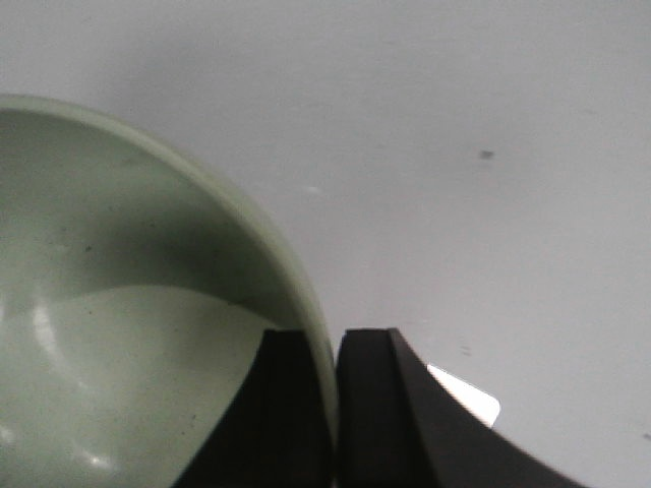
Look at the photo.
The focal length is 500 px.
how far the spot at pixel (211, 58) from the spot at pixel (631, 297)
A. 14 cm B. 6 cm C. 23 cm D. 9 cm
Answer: C.
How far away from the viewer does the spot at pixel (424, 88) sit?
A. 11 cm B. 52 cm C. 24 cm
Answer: C.
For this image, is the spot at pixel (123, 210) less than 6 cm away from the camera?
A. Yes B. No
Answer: B.
